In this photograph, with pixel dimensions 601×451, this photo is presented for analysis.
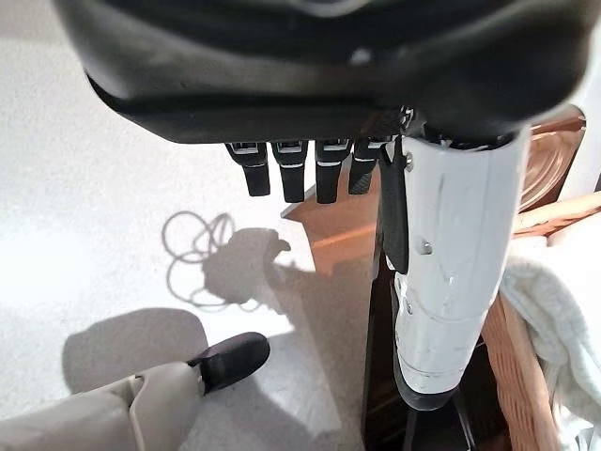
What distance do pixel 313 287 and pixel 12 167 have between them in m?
0.533

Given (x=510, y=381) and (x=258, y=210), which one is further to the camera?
(x=258, y=210)

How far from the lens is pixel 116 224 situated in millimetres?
495

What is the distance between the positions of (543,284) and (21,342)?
0.609m

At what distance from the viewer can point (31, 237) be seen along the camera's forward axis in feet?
1.518

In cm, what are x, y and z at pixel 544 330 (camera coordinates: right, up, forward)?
(12.6, -5.8, 15.9)

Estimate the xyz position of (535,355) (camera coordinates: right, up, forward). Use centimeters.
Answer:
(13.2, -7.7, 17.2)

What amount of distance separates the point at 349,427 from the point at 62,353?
1.455ft

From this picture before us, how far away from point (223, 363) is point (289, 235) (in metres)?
0.235

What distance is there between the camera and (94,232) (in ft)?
1.586

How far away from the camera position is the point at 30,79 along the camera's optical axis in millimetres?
536

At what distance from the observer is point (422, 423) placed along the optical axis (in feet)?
0.934

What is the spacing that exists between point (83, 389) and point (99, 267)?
0.565ft

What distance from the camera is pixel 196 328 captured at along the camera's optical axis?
0.475 meters

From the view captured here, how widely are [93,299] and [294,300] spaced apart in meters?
0.310

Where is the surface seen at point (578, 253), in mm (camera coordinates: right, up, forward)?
(155, -18, 170)

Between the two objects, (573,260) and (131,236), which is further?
(131,236)

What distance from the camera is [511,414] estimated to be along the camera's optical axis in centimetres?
21.2

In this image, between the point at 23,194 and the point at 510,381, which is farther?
the point at 23,194

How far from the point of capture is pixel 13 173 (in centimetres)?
48.3

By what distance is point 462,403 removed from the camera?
238mm
